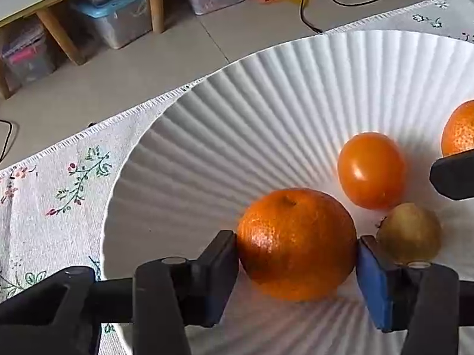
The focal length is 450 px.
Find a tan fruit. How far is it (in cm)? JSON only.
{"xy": [410, 232], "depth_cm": 15.6}
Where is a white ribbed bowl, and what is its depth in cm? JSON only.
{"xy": [268, 122], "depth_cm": 21.5}
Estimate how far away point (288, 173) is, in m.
0.205
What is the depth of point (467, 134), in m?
0.160
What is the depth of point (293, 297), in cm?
13.8
